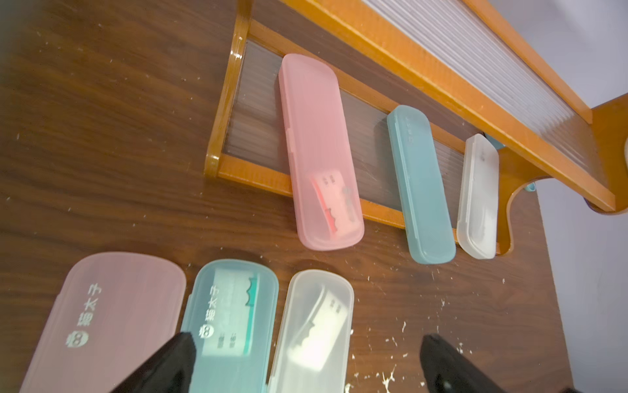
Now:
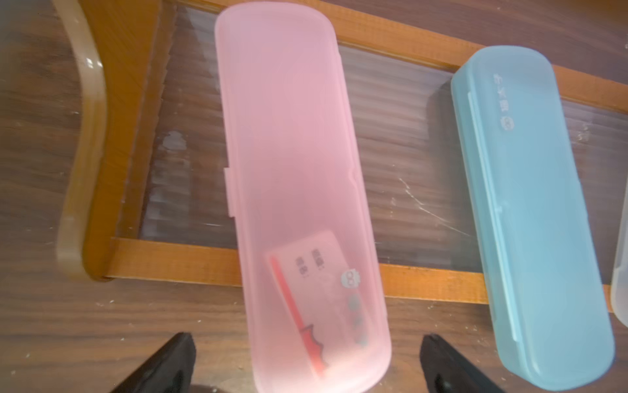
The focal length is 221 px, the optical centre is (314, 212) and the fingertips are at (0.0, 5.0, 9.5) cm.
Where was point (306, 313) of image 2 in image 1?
[327, 202]
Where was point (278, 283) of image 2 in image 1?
[314, 186]
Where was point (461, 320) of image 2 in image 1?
[391, 240]
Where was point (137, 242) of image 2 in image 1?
[234, 158]
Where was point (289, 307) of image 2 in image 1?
[319, 198]
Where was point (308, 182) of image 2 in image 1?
[328, 145]
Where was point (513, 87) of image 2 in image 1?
[413, 125]
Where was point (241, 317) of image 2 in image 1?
[278, 216]
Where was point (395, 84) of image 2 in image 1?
[360, 113]
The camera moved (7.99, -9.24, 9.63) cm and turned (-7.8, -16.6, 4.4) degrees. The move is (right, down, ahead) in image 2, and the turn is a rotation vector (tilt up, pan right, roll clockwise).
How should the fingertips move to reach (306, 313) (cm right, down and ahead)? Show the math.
Same point in image 1: (327, 202)
Lens distortion: small
Corrected for the turn = (327, 202) rotated by (7.8, 16.6, -4.4) degrees = (393, 166)
Disparity in y = 166 − 313 = -147 px
Pixels from centre = 166 − 212 = -46 px
Depth = (focal length × move down − pixels from centre × move ahead) ÷ disparity = (221 × (-9.24) − (-46) × 9.63) ÷ (-147) = (-2042.04 − (-442.98)) ÷ (-147) = -1599.06 ÷ (-147) = 10.9 cm
Right of the camera ≈ -0.4 cm
Down from the camera ≈ 4.6 cm
Offset = (right, down, depth) − fingertips = (-0.4, 4.6, 10.9) − (0.0, 5.0, 9.5) = (-0.4, -0.4, 1.4) cm
Between the fingers? maybe
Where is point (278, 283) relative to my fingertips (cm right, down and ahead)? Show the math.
Same point in image 1: (314, 186)
Lens distortion: small
Corrected for the turn = (314, 186) rotated by (7.8, 16.6, -4.4) degrees = (377, 150)
Disparity in y = 150 − 283 = -133 px
Pixels from centre = 150 − 212 = -62 px
Depth = (focal length × move down − pixels from centre × move ahead) ÷ disparity = (221 × (-9.24) − (-62) × 9.63) ÷ (-133) = (-2042.04 − (-597.06)) ÷ (-133) = -1444.98 ÷ (-133) = 10.9 cm
Right of the camera ≈ -1.8 cm
Down from the camera ≈ 3.2 cm
Offset = (right, down, depth) − fingertips = (-1.8, 3.2, 10.9) − (0.0, 5.0, 9.5) = (-1.8, -1.8, 1.4) cm
Between the fingers? no
